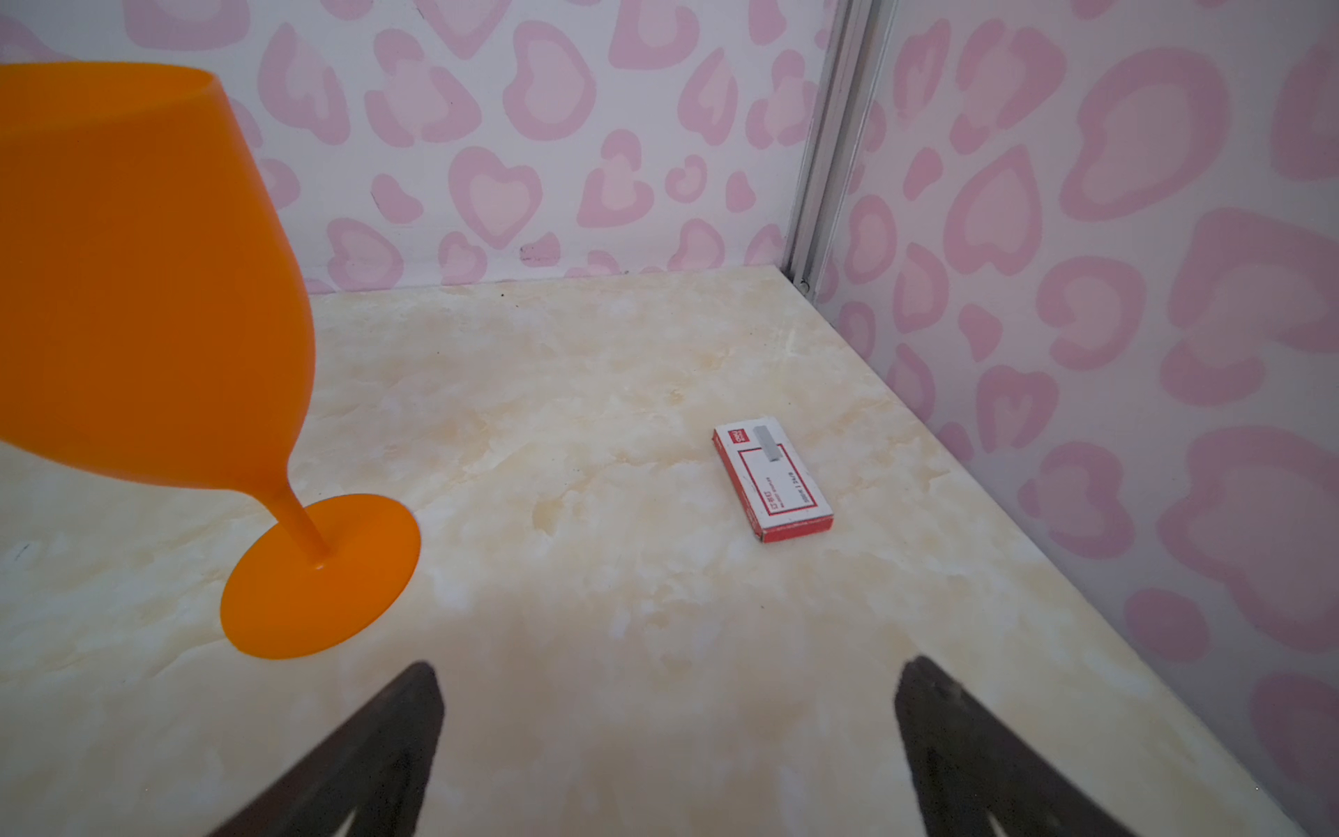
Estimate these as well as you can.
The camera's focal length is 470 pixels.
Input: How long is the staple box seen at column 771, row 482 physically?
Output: Probably 71 mm.
